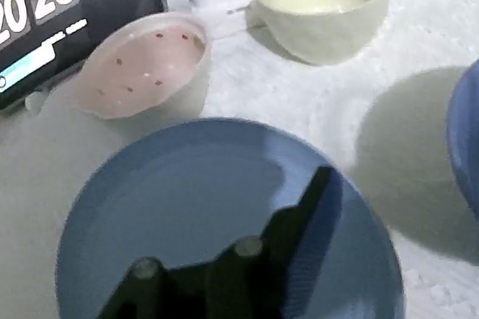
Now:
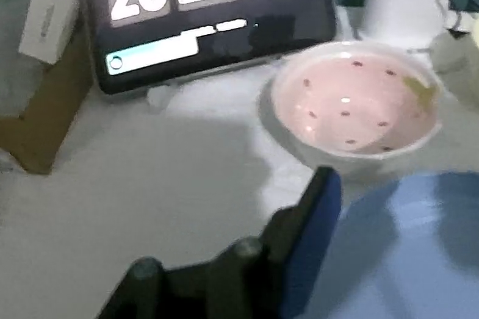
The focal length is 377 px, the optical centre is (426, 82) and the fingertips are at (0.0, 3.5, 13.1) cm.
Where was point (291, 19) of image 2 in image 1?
[123, 7]
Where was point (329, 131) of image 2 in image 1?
[143, 101]
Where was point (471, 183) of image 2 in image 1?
[214, 130]
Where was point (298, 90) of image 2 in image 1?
[111, 70]
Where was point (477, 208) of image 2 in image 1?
[215, 153]
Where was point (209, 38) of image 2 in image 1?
[61, 42]
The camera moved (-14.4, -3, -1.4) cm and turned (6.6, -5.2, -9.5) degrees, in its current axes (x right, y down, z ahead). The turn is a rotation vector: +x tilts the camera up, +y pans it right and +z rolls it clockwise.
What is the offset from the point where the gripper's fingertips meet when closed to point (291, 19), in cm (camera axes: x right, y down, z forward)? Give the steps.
In image 1: (123, 7)
Lens distortion: too large to triangulate
Depth ≈ 34.1 cm
Right of the camera ≈ -12.8 cm
Down from the camera ≈ -6.0 cm
From the fingertips = (right, down, depth) − fingertips = (-12.8, -6.0, 34.1) − (0.0, 3.5, 13.1) = (-12.8, -9.5, 21.0) cm
Would the fingertips close on that exact spot? no
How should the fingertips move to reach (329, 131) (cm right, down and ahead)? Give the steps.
In image 1: (143, 101)
Lens distortion: too large to triangulate
Depth ≈ 29.0 cm
Right of the camera ≈ -7.6 cm
Down from the camera ≈ 3.9 cm
From the fingertips = (right, down, depth) − fingertips = (-7.6, 3.9, 29.0) − (0.0, 3.5, 13.1) = (-7.6, 0.4, 15.9) cm
Would the fingertips close on that exact spot? no
